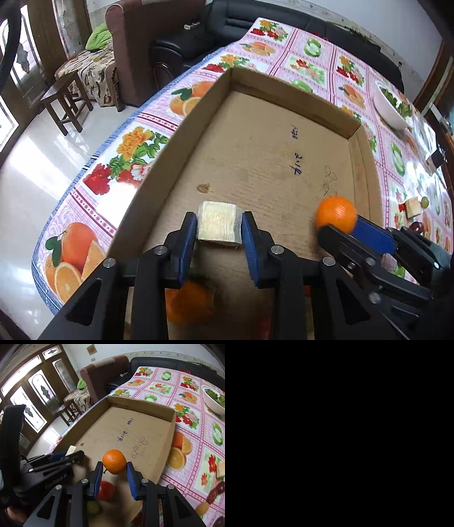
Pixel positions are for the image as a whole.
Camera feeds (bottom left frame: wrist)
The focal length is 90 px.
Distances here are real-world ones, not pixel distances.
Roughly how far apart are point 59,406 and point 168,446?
321.9 centimetres

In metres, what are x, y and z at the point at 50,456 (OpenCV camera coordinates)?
(-0.129, 0.040, 0.148)

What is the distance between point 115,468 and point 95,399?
1.404m

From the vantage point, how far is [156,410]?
0.189 metres

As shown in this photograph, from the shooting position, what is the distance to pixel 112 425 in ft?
0.724

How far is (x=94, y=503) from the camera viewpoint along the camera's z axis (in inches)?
4.24

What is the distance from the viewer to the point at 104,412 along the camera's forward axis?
26.9 centimetres

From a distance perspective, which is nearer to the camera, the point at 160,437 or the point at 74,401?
the point at 160,437

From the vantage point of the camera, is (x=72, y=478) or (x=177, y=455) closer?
(x=177, y=455)

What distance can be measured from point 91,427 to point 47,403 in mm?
2935

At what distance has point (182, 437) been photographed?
150mm

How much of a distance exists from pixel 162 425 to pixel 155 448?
0.210 feet

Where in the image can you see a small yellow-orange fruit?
(202, 507)

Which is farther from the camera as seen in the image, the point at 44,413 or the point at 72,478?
the point at 44,413

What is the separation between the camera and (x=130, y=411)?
9.43 inches

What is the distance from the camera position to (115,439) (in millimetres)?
191

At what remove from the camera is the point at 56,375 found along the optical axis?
1.898 m

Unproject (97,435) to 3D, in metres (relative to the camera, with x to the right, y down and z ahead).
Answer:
(-0.037, 0.000, 0.214)

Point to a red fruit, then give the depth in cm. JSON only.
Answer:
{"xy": [106, 490], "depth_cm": 10.6}

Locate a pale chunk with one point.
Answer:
(222, 469)
